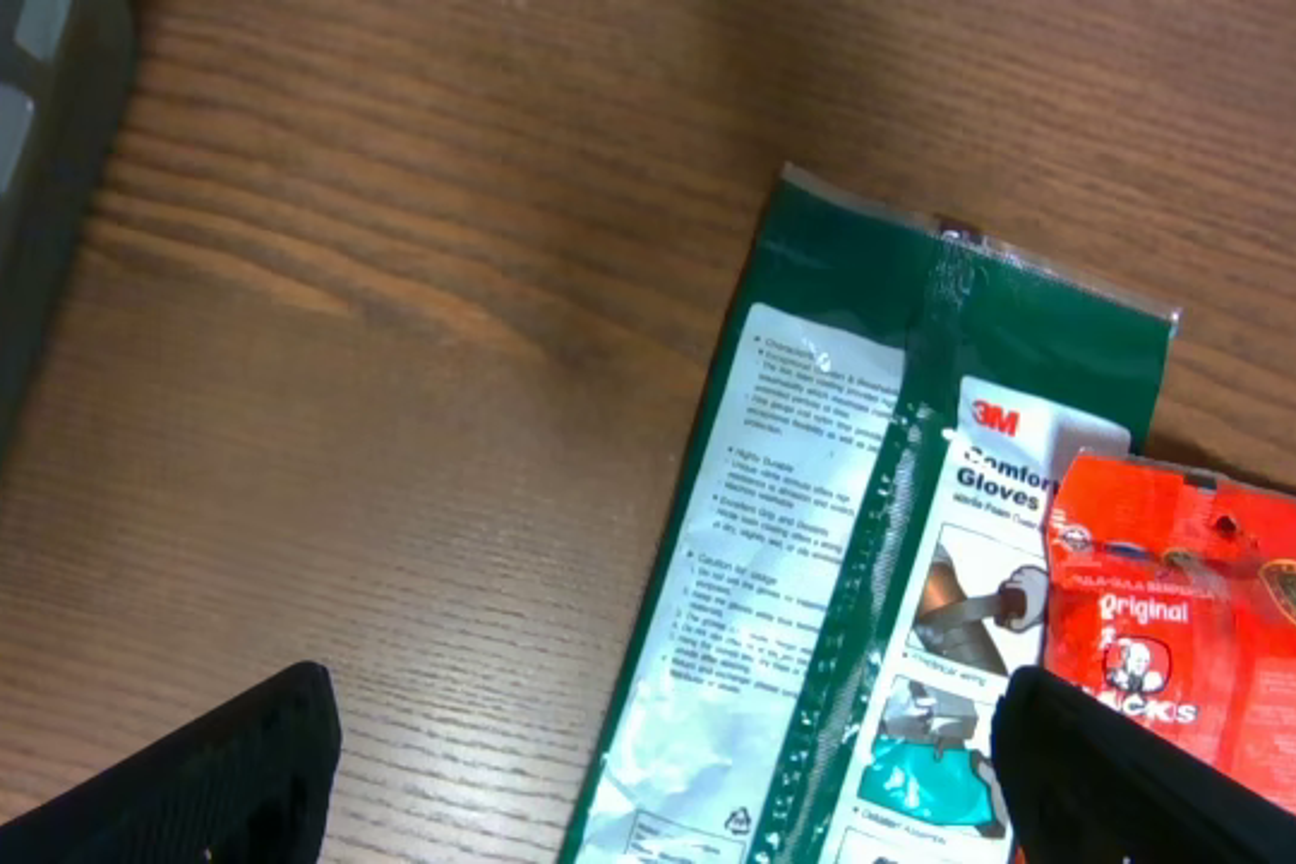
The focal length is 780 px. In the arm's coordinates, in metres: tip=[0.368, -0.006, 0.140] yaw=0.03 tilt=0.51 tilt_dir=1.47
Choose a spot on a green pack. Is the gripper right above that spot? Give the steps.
Green pack: at (925, 370)
Spot straight below the gripper: (613, 564)
Error right in the picture ≈ 0.096 m
Error up in the picture ≈ 0.062 m
Picture right, in the arm's axes = (cos(yaw), sin(yaw)) = (cos(0.03), sin(0.03)) = (1.000, 0.030)
Picture up, in the arm's axes = (-sin(yaw), cos(yaw)) = (-0.030, 1.000)
Move = error right × picture right + error up × picture up = 0.096 × (1.000, 0.030) + 0.062 × (-0.030, 1.000) = (0.094, 0.065) m
Target = tip + move = (0.368, -0.006) + (0.094, 0.065) = (0.462, 0.059) m
Length of the move = √(0.094² + 0.065²) = 0.114 m
Lined up (within 0.02 m)? 0.114 ≥ 0.02, so no
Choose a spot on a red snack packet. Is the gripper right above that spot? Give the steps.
Red snack packet: at (1222, 579)
Spot straight below the gripper: (613, 564)
Error right in the picture ≈ 0.178 m
Error up in the picture ≈ 0.000 m
Picture right, in the arm's axes = (cos(yaw), sin(yaw)) = (cos(0.03), sin(0.03)) = (1.000, 0.030)
Picture up, in the arm's axes = (-sin(yaw), cos(yaw)) = (-0.030, 1.000)
Move = error right × picture right + error up × picture up = 0.178 × (1.000, 0.030) + 0.000 × (-0.030, 1.000) = (0.178, 0.005) m
Target = tip + move = (0.368, -0.006) + (0.178, 0.005) = (0.546, -0.001) m
Length of the move = √(0.178² + 0.005²) = 0.178 m
Lined up (within 0.02 m)? 0.178 ≥ 0.02, so no
